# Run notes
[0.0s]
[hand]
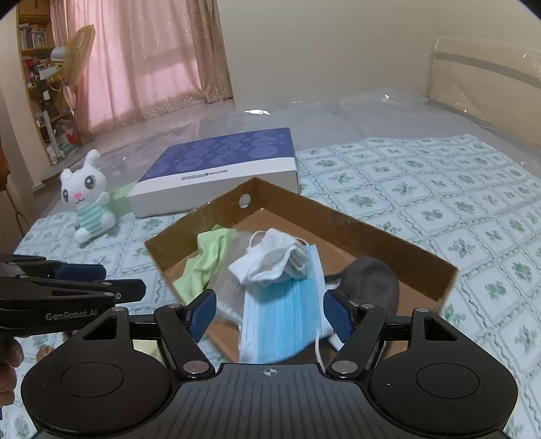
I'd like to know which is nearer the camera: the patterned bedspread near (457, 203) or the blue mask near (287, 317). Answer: The blue mask
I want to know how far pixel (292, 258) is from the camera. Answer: ~26 centimeters
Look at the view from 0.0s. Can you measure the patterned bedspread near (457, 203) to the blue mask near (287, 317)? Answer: ~39 centimeters
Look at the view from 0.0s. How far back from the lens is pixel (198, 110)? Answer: ~149 centimeters
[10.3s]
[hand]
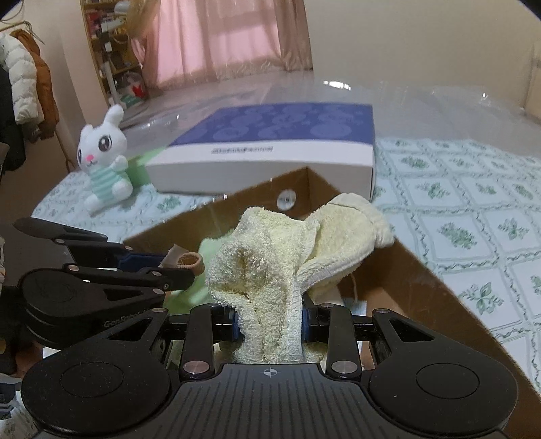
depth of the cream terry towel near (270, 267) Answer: ~11 centimeters
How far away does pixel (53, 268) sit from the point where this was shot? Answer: ~10 centimeters
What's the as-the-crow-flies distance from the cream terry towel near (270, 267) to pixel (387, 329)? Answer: ~5 centimeters
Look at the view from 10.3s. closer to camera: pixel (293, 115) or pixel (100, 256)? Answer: Pixel (100, 256)
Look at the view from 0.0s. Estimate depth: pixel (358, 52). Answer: ~104 centimeters
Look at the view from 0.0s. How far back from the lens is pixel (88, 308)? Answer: ~11 centimeters
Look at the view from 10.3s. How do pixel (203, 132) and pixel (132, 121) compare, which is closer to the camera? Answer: Pixel (203, 132)
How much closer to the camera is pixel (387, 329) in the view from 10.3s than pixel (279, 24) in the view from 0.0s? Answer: 84 centimeters
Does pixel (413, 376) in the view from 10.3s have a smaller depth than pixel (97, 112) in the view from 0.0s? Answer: Yep
